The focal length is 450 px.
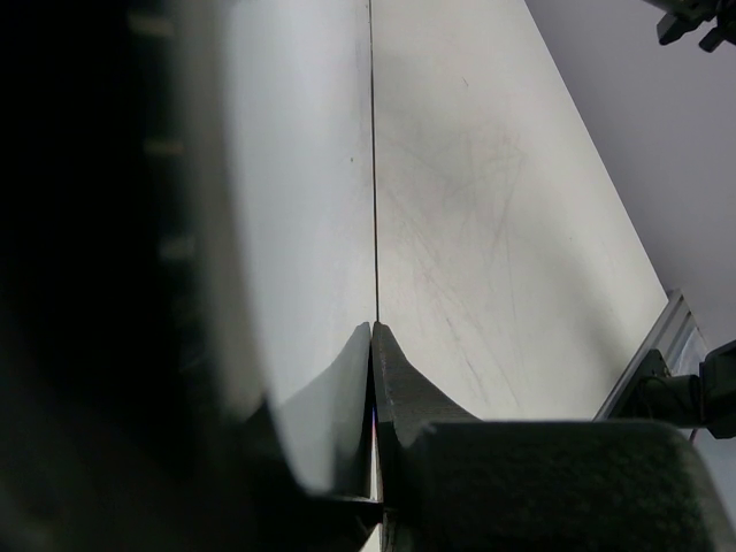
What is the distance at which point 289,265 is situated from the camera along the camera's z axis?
11.94 inches

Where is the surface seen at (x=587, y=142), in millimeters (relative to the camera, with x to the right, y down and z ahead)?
(348, -227, 721)

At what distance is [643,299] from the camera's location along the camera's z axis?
2.260 feet

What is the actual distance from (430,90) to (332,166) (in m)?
0.20

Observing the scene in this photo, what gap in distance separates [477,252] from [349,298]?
0.595 feet

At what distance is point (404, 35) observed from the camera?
0.49 meters

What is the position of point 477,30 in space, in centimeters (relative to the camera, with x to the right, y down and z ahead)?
(14.3, -33.8, 59.9)

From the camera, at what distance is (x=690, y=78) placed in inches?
26.79

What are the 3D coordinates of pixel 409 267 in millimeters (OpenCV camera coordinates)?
(34, -14, 391)

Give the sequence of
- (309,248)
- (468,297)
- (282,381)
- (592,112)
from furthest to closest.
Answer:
1. (592,112)
2. (468,297)
3. (309,248)
4. (282,381)

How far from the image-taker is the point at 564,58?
78.4cm

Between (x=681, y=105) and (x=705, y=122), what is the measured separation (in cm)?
4.4

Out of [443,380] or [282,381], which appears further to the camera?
[443,380]

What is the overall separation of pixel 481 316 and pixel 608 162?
1.776ft

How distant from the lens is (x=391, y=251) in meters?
0.38

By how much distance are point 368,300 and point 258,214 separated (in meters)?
0.11

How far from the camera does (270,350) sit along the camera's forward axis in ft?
0.91

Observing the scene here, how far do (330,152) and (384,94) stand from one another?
4.59 inches

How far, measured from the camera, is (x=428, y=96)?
483 mm

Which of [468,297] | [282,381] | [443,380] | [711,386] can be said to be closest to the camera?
[282,381]

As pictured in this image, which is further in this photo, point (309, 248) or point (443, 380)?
point (443, 380)

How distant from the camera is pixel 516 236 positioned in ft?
1.70

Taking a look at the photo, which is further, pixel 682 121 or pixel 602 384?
pixel 682 121
